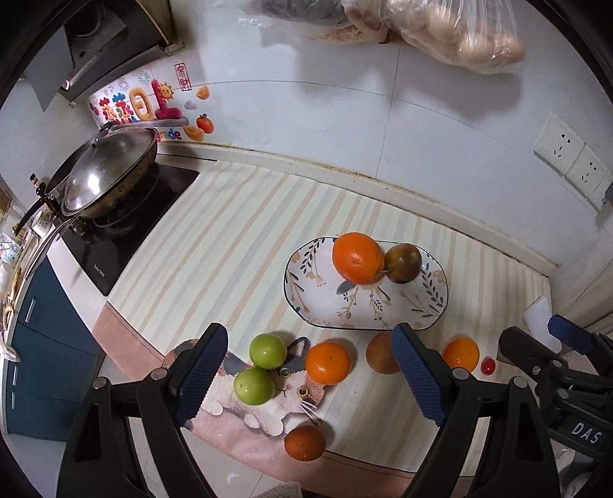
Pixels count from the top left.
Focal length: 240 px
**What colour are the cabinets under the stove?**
Dark blue

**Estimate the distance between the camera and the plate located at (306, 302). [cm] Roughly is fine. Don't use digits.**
thirty-seven centimetres

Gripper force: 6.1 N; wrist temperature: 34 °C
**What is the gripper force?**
6.1 N

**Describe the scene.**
A kitchen counter with a striped covering holds a patterned plate and several round fruits, some on the plate and some around it. A lidded pan sits on a black stove to the left, and plastic bags hang against the white tiled wall. Black gripper parts are visible in the foreground.

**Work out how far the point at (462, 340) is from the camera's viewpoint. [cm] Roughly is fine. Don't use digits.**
twenty-nine centimetres

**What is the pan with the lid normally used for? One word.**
Cooking

